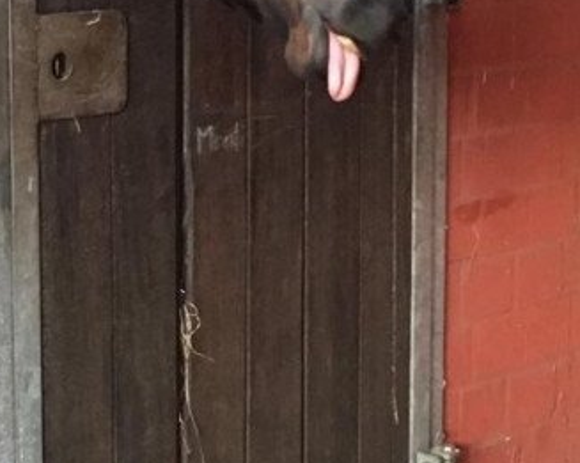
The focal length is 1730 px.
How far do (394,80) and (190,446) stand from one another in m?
0.93

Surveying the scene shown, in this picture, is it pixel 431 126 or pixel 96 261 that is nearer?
pixel 96 261

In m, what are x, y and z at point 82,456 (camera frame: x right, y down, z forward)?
(-0.40, 0.43, 3.30)

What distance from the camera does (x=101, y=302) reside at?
329 cm

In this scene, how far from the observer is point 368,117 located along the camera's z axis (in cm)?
375

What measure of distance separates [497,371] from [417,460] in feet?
1.20

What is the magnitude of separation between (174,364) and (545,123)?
4.28 ft

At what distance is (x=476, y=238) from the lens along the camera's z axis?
13.6 ft

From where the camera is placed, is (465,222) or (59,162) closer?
(59,162)

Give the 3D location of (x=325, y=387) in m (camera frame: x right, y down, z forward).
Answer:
(0.08, 0.34, 3.78)

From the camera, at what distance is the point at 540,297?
14.3ft

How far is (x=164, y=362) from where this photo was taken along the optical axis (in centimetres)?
344

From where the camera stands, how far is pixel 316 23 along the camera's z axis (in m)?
2.73

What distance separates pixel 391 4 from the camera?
2663mm

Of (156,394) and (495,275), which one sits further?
(495,275)

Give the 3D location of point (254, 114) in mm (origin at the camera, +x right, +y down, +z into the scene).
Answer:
(-72, -238, 3519)

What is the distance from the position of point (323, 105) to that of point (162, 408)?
73 centimetres

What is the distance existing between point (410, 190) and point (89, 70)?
3.24 ft

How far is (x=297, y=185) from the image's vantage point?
3.63 m

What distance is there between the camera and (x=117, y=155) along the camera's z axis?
3263 millimetres

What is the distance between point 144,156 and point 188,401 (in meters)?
0.53
